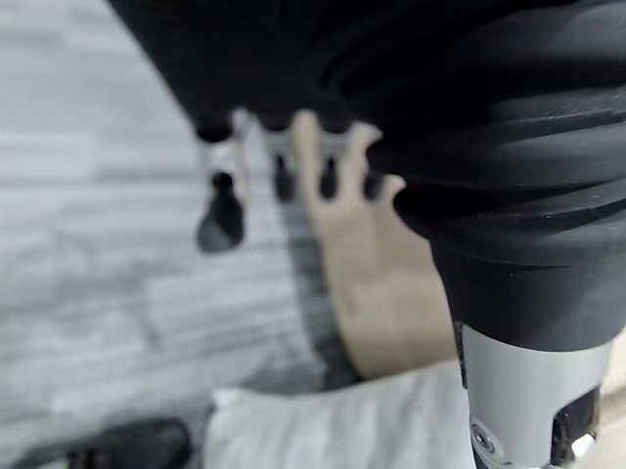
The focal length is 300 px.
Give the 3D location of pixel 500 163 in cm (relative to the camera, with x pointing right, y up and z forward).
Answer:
(3.8, 1.9, 6.5)

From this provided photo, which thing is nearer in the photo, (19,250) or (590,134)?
(590,134)

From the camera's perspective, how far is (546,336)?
0.092 metres

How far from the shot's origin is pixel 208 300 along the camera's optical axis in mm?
603

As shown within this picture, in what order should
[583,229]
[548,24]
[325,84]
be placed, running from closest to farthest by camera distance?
[548,24] → [583,229] → [325,84]

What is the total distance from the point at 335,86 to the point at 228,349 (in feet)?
1.962

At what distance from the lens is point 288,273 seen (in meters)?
0.693

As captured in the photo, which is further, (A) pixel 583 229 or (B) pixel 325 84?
(B) pixel 325 84

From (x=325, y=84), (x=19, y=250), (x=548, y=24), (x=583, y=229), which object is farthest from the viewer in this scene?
(x=19, y=250)

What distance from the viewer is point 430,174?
0.075 meters

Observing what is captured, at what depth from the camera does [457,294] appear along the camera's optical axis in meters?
0.105

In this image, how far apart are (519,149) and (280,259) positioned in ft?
2.102

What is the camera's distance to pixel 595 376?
9.8cm

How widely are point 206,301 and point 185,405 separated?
0.187 m

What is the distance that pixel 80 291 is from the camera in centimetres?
52.1

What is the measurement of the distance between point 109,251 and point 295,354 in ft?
1.351

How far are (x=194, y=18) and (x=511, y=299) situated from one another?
0.123 metres

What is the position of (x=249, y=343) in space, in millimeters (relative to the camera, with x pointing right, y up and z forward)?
(-143, -187, 625)

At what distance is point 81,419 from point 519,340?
64.7cm

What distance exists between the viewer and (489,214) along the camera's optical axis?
2.99 inches

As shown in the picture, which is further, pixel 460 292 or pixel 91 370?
pixel 91 370

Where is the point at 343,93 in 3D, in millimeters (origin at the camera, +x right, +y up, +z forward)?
(6, 43, 83)

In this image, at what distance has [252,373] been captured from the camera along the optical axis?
0.617m
